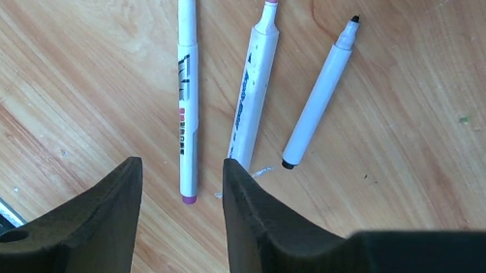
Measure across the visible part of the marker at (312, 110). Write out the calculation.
True size ~ 8.4 cm
Edge pixels: (287, 167), (357, 15)
Size in the image = sqrt((357 - 287)**2 + (167 - 15)**2) = 167 px
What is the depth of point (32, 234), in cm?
7.5
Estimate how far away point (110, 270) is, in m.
0.097
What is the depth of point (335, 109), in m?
0.191
